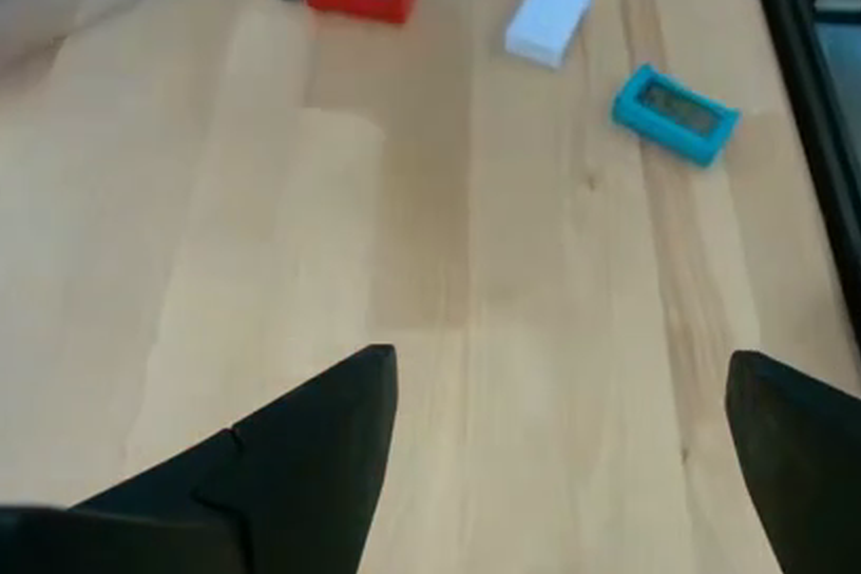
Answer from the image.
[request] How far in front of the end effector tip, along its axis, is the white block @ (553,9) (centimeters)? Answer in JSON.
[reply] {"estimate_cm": 33.7}
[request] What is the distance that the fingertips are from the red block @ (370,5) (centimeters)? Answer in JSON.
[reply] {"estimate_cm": 35.3}
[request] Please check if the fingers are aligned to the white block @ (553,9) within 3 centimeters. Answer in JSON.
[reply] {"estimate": false}
